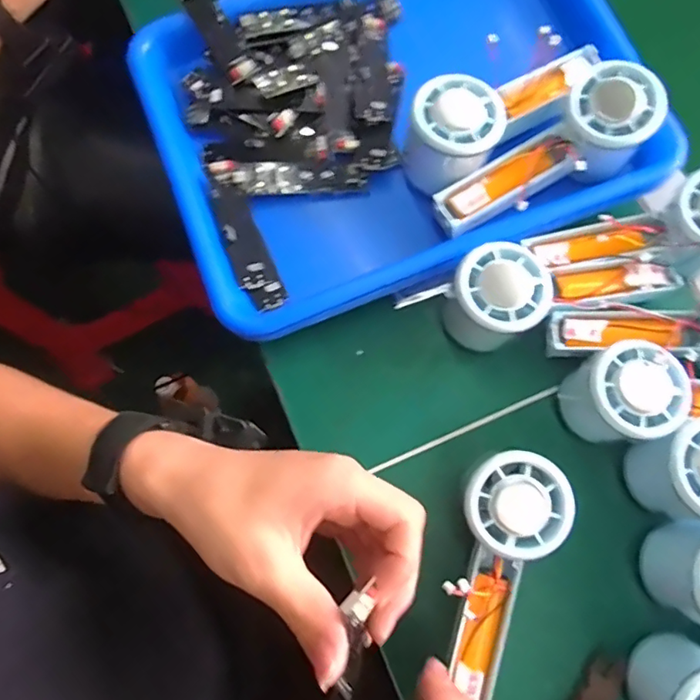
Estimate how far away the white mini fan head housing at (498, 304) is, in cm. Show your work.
Edge pixels: (445, 301), (553, 301)
Actual span ≈ 7.1 cm
Span in pixels = 553 - 445 = 108 px
Focal length ≈ 540 px
Depth = focal length × actual span / span in pixels = 540 × 7.1 / 108 = 35.5 cm
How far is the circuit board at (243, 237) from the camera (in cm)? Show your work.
Edge pixels: (216, 181), (270, 310)
Actual span ≈ 9.7 cm
Span in pixels = √((270 - 216)² + (310 - 181)²) = 140 px
Depth = focal length × actual span / span in pixels = 540 × 9.7 / 140 = 37.4 cm
